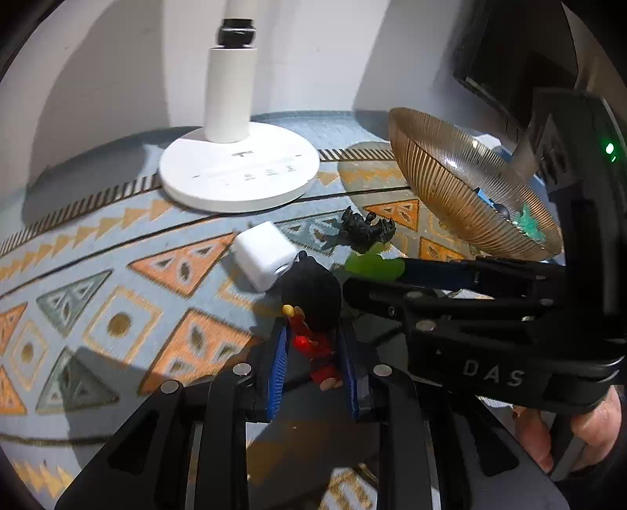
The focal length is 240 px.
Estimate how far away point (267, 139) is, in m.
0.228
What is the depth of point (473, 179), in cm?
32.2
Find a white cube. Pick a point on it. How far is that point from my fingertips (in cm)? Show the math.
Where the fingertips would meet: pixel (309, 325), depth ≈ 13.1 cm
White cube: pixel (264, 255), depth ≈ 12.8 cm
Forward = object depth - fingertip depth = 12.8 - 13.1 = -0.3 cm
Right of the fingertips ≈ -2.4 cm
Down from the fingertips ≈ -3.8 cm
Total distance = √(forward² + right² + down²) = √((-0.3)² + (-2.4)² + (-3.8)²) = 4.5 cm
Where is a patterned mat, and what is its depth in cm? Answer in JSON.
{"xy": [117, 274], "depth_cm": 12.5}
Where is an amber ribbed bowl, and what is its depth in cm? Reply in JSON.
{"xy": [466, 195], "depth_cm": 15.0}
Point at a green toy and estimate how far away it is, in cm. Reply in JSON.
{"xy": [372, 265], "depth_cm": 14.5}
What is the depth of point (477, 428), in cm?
4.7
